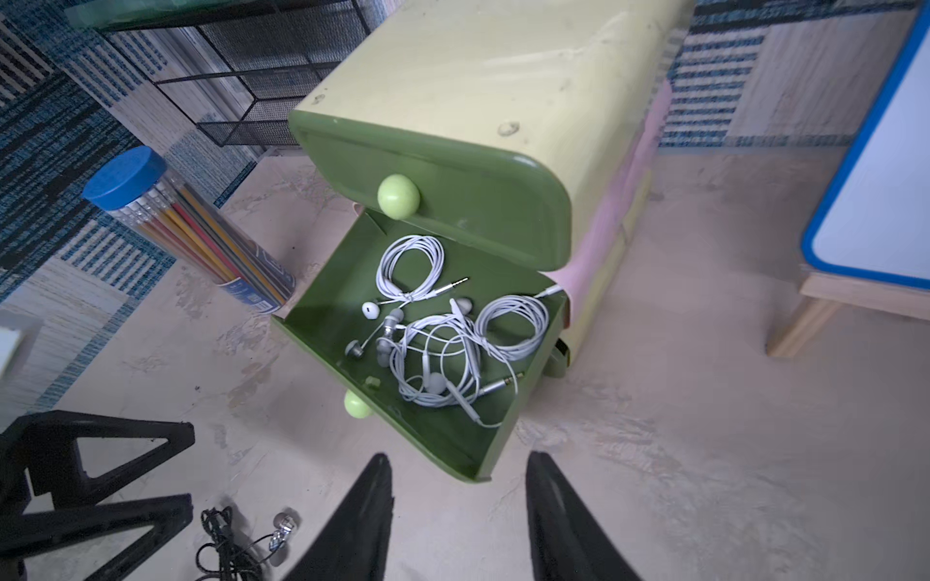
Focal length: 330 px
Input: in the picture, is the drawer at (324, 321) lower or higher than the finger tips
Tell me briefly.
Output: In the picture, the drawer at (324, 321) appears higher than the finger tips.
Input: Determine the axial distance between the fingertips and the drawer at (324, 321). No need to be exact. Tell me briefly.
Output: Roughly 19 cm ahead of the tips.
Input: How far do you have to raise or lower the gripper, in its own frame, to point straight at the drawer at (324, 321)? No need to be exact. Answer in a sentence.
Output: You'd move 7 cm down.
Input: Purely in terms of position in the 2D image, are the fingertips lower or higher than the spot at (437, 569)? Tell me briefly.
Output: In the 2D image, the fingertips appear higher than the spot at (437, 569).
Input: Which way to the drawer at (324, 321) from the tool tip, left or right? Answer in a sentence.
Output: I'm going with left.
